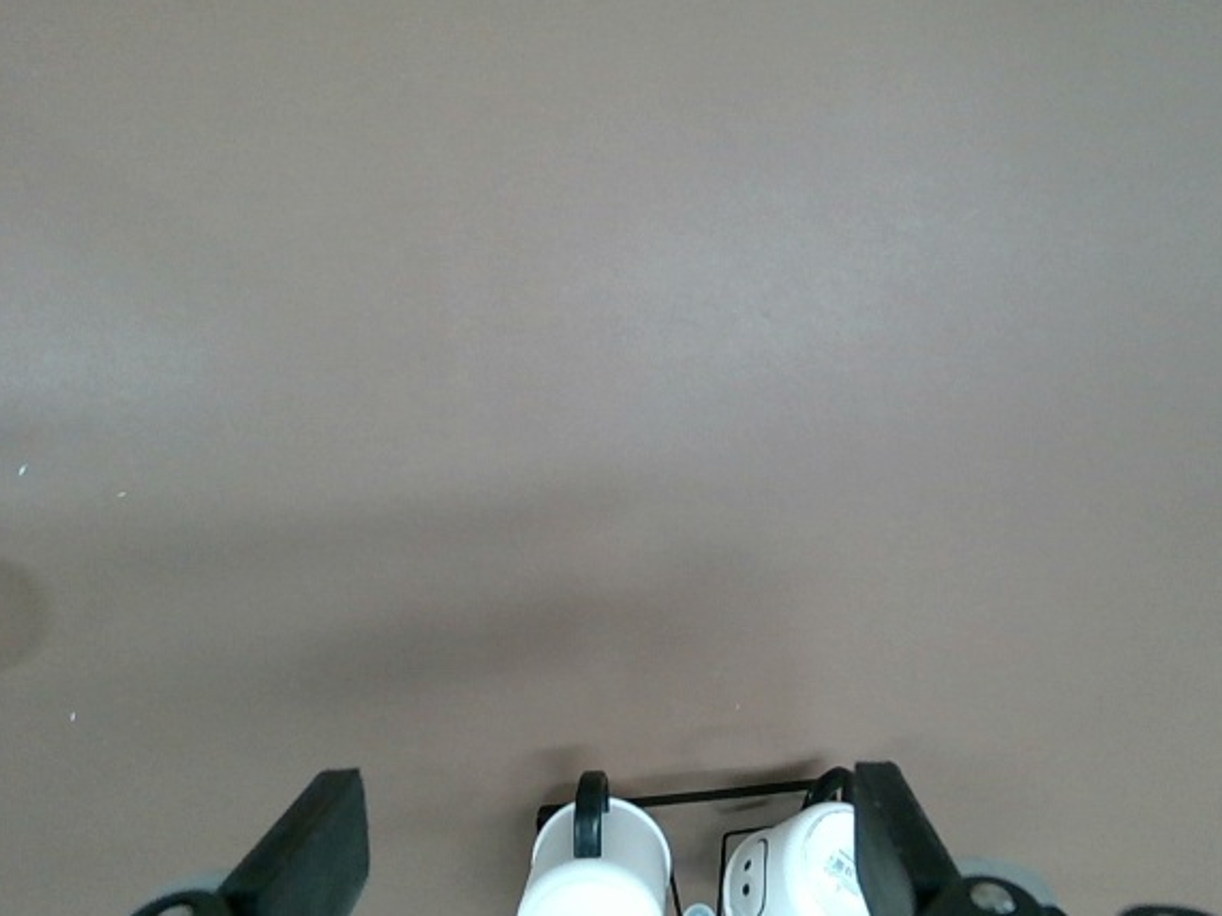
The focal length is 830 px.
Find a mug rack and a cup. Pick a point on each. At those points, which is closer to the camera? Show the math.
Mug rack: pixel (835, 786), depth: about 56.7 cm
Cup: pixel (591, 912), depth: about 47.7 cm
Compare the depths: 47.7 < 56.7
Closer to the camera: cup
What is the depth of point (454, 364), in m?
0.583
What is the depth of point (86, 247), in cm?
56.8
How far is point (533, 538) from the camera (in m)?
0.600
